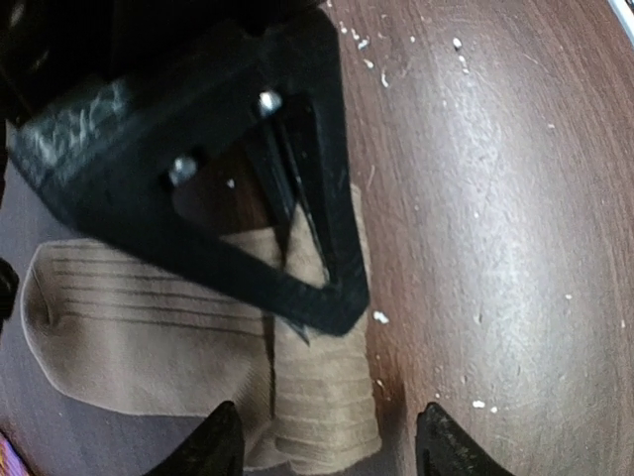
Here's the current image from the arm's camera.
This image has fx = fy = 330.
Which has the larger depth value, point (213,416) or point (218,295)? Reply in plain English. I'd go with point (218,295).
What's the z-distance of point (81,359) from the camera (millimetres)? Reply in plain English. Approximately 131 mm.
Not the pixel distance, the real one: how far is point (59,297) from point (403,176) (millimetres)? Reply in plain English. ~173 mm
